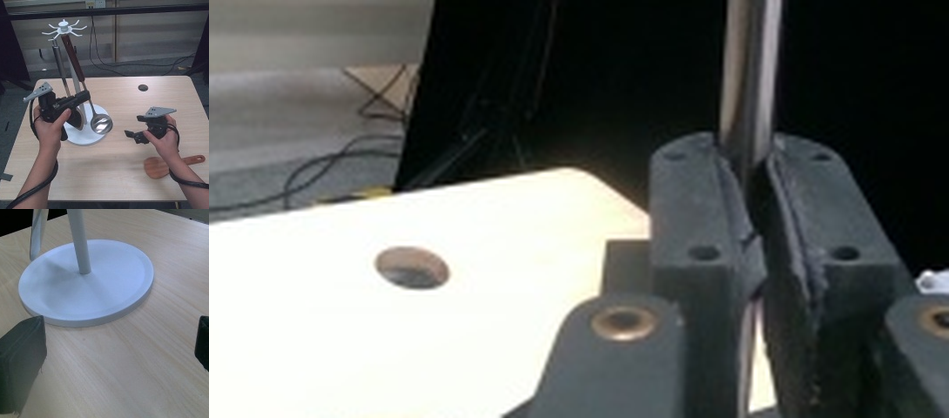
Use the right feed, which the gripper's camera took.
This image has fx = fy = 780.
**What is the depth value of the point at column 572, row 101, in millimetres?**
1636 mm

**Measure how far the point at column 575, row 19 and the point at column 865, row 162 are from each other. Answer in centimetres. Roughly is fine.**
66 cm

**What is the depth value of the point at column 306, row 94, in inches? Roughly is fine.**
82 in

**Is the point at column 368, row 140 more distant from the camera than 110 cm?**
yes

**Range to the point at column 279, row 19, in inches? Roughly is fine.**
63 in

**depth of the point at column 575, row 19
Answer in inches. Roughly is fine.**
62 in

